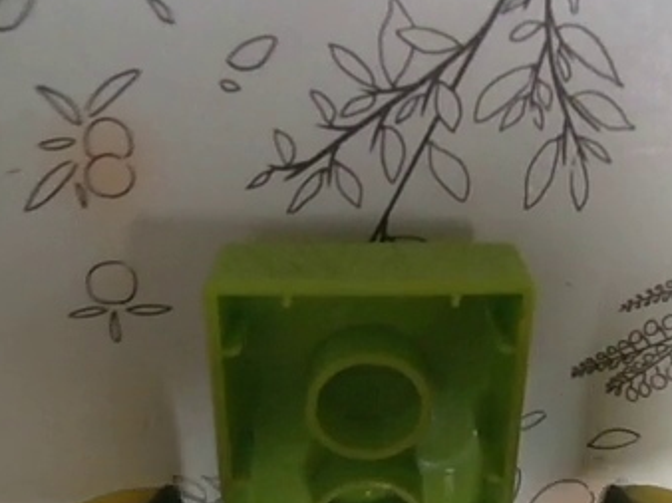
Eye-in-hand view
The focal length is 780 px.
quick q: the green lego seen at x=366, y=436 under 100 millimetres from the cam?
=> Yes.
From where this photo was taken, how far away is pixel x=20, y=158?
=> 83 millimetres.
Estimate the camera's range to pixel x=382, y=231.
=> 86 millimetres.
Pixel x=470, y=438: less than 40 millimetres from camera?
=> No.
